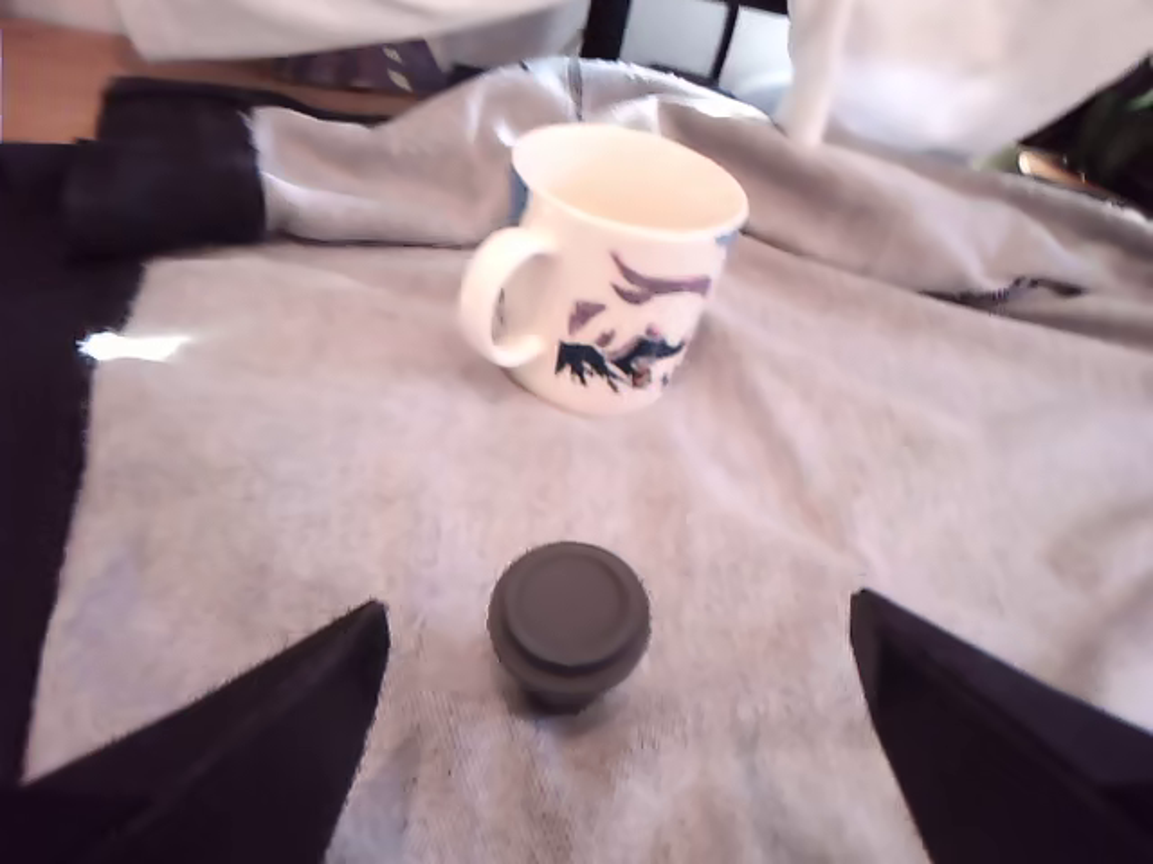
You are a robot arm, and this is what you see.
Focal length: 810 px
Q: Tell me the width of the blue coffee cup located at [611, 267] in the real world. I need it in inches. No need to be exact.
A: 3
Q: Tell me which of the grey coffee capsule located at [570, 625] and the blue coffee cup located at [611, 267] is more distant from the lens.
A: blue coffee cup
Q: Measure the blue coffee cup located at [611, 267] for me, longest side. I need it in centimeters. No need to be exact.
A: 10
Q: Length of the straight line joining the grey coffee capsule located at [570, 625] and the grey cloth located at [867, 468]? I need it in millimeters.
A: 166
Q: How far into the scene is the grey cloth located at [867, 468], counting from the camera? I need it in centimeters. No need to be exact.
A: 30
